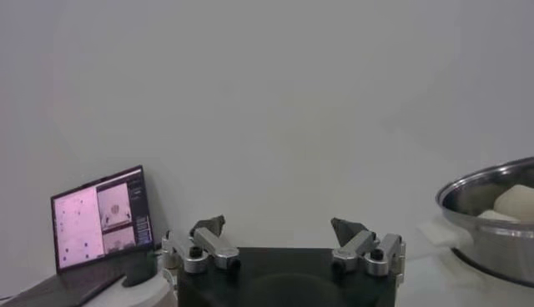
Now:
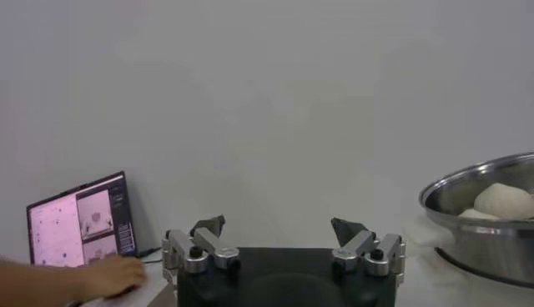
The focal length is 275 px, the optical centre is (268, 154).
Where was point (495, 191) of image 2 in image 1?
[516, 193]
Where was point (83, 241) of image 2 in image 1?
[103, 232]
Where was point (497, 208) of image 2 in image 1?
[519, 210]
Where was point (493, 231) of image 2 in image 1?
[513, 233]
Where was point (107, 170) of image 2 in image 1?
[126, 162]
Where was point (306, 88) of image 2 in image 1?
[322, 86]
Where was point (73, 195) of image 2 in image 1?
[94, 188]
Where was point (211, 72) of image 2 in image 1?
[228, 69]
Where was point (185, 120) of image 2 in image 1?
[202, 116]
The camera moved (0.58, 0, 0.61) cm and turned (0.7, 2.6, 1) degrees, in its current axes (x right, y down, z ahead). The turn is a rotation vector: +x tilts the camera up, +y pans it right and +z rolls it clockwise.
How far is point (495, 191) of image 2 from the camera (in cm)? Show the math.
Same point in image 1: (516, 193)
Lens distortion: small
Corrected for the turn = (516, 193) rotated by (-0.7, -2.6, -1) degrees = (495, 191)
Parallax in x = 495 - 495 = 0 px, too small to triangulate
Estimated depth: about 43.1 cm
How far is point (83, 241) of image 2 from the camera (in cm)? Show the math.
Same point in image 1: (103, 232)
Lens distortion: small
Corrected for the turn = (103, 232) rotated by (-0.7, -2.6, -1) degrees = (86, 241)
Parallax in x = 86 - 83 = 3 px, too small to triangulate
Estimated depth: about 76.9 cm
